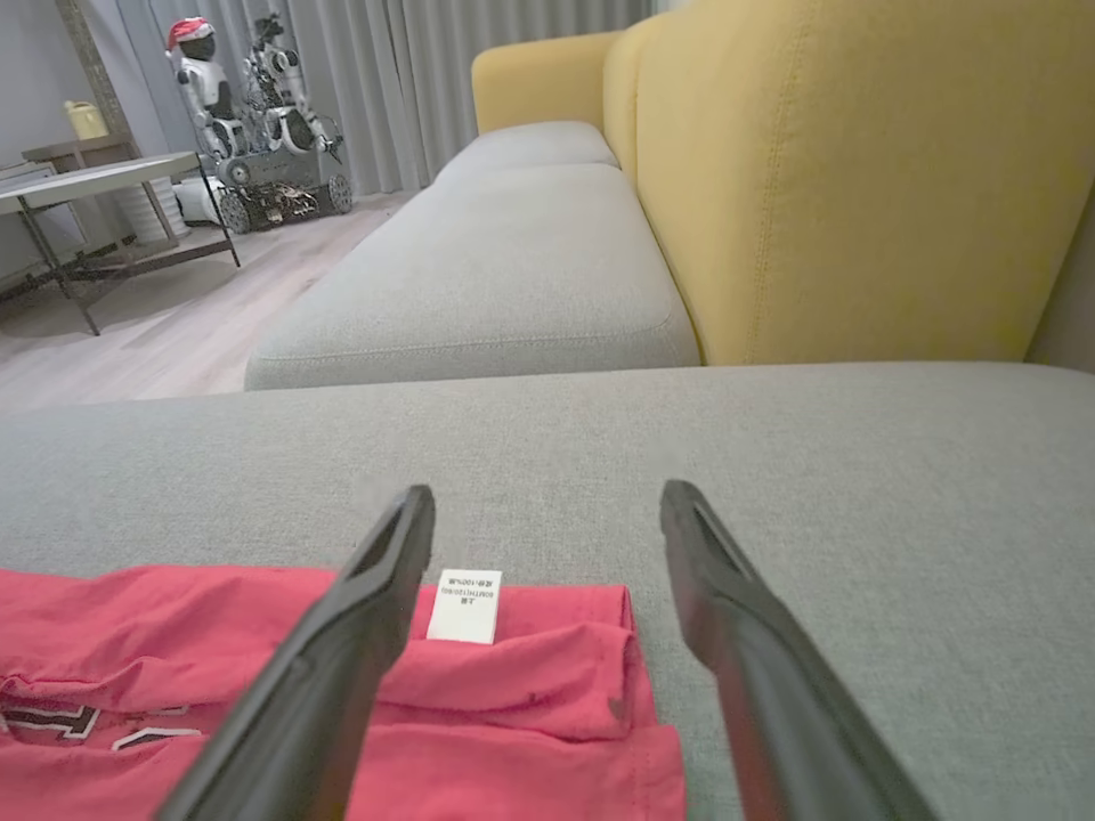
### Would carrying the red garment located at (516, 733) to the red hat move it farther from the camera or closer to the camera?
Farther

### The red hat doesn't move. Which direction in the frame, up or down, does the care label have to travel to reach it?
Up

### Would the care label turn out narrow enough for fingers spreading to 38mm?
Yes

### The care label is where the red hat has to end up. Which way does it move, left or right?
Right

